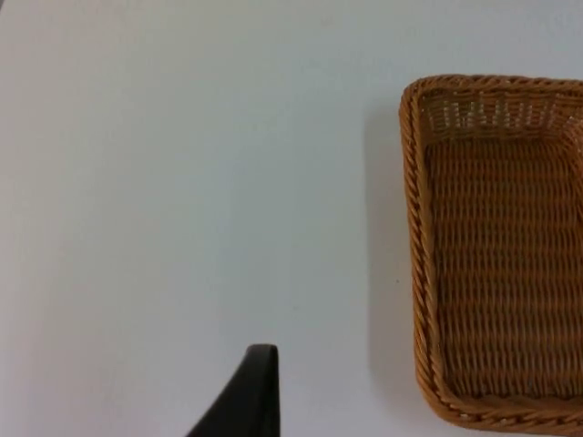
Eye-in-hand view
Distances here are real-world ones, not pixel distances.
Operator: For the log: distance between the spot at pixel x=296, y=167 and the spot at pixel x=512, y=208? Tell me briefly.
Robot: Approximately 193mm.
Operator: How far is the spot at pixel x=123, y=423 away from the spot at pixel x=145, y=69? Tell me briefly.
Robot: About 348mm apart.
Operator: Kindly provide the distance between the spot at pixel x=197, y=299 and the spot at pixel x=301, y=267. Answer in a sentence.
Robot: It's about 90mm.
